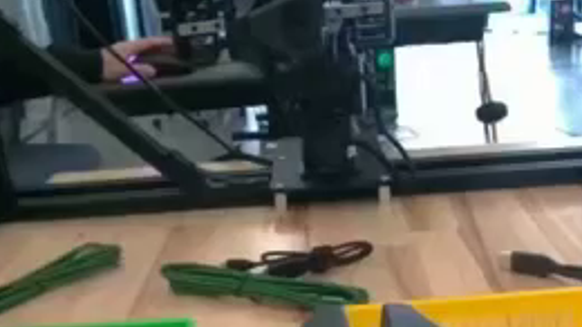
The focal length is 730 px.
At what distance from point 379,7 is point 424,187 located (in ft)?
0.77

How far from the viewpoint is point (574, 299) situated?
0.40 meters

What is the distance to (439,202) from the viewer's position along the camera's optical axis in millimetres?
731

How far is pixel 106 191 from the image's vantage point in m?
0.81

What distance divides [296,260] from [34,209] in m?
0.35

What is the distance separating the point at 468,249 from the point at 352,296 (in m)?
0.14

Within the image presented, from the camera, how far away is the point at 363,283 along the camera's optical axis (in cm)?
56.2

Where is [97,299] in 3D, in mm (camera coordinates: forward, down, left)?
(576, 109, 154)

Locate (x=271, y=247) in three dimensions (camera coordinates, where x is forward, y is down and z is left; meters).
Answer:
(0.649, 0.076, 0.017)

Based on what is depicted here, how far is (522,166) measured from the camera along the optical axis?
0.77 meters

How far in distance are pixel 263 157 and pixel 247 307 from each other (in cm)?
35.9

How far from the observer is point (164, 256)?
2.140 ft

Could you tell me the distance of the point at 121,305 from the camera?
563 millimetres

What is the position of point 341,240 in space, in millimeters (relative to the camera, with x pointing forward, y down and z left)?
(653, 71, -46)

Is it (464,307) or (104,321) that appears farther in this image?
(104,321)

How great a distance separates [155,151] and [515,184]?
377 millimetres

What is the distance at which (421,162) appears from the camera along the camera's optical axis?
788 mm

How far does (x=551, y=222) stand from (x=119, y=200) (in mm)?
437

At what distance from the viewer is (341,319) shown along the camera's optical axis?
98 millimetres
